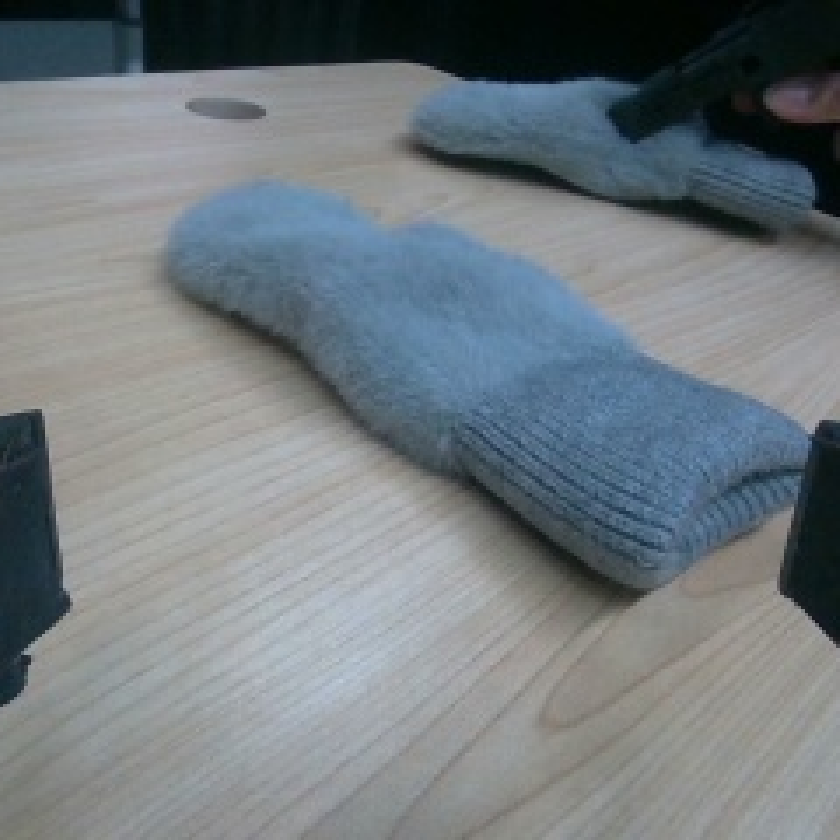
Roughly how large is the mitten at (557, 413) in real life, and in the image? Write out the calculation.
Actual size ≈ 20.8 cm
Endpoints: (206, 200), (748, 529)
Size in the image = √((748 − 206)² + (529 − 200)²) = 634 px
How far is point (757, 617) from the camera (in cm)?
18.5
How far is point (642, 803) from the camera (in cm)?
14.3
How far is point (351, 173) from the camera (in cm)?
41.2
